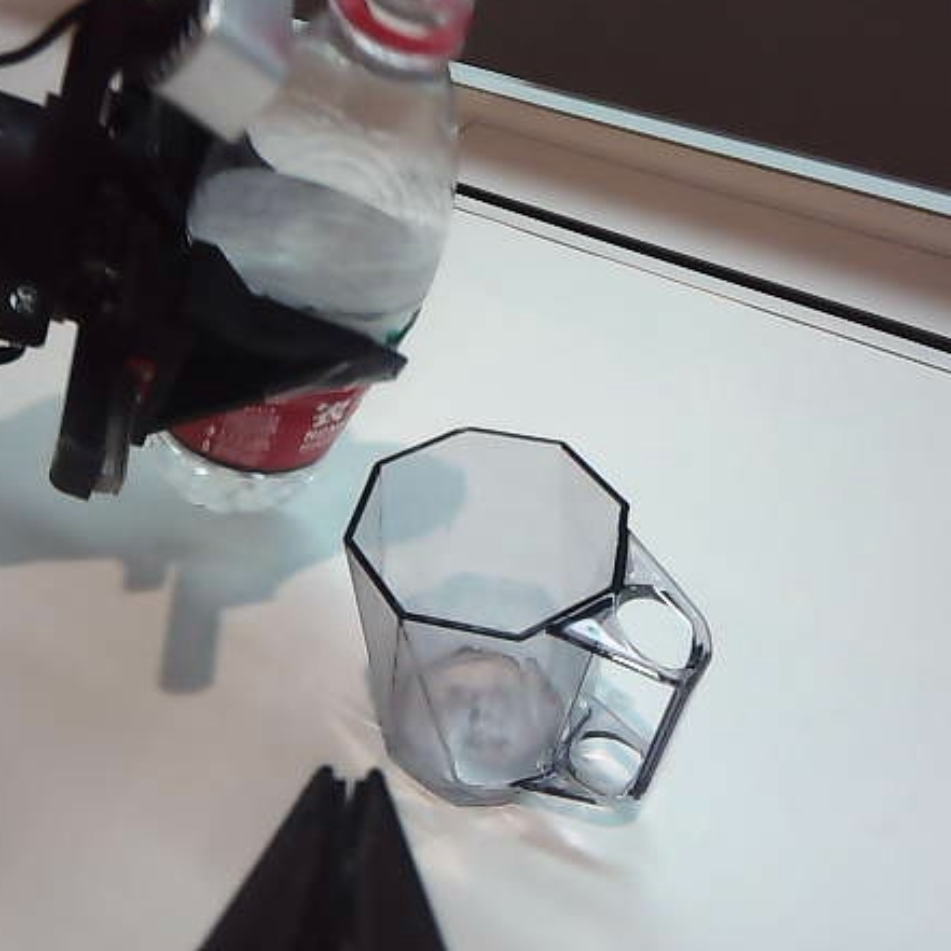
Looking at this frame, how far are the fingertips from the bottle?
Answer:
184 mm away.
